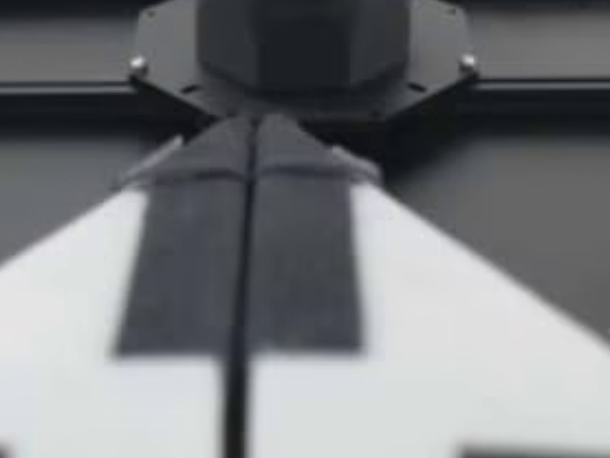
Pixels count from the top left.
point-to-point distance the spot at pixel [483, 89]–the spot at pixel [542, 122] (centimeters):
4.0
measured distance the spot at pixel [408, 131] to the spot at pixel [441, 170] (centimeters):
4.3
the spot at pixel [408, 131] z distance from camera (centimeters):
80.8
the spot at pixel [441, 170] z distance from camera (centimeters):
77.6
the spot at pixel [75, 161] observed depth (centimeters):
78.4
